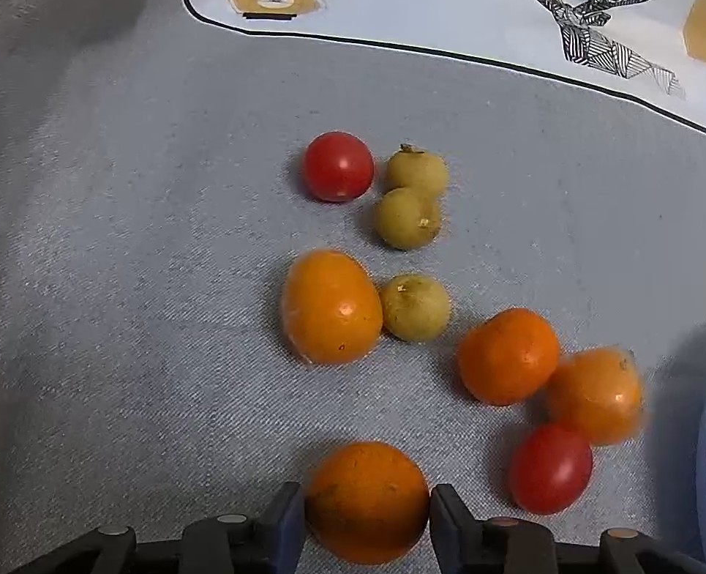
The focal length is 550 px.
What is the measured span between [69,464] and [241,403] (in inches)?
2.60

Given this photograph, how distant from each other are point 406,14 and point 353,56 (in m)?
0.075

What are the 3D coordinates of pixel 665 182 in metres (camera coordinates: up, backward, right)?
(0.074, -0.306, 0.200)

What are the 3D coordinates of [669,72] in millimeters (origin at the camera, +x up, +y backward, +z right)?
(196, -386, 267)

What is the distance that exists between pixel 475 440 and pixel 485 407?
1.4 cm

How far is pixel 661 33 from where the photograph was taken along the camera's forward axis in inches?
16.08

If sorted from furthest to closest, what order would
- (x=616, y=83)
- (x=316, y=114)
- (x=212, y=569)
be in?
(x=616, y=83) > (x=316, y=114) > (x=212, y=569)

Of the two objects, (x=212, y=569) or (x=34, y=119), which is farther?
(x=34, y=119)

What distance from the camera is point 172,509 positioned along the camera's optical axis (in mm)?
162

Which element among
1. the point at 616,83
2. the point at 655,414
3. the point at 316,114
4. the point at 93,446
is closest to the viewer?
the point at 93,446

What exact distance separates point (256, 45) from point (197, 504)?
258 millimetres

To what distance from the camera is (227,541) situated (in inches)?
3.68

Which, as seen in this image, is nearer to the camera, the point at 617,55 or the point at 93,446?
the point at 93,446

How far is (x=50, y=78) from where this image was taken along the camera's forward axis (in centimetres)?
18.2

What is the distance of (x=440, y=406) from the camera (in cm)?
20.0

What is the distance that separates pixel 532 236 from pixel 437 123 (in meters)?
0.084

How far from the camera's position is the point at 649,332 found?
0.242 metres

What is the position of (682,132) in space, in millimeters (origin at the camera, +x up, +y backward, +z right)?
(125, -342, 243)

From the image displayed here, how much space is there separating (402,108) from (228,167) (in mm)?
105

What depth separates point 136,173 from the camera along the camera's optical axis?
0.230m

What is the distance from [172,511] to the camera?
162mm

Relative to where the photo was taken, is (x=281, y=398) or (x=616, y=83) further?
(x=616, y=83)

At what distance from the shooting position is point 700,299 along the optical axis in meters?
0.261
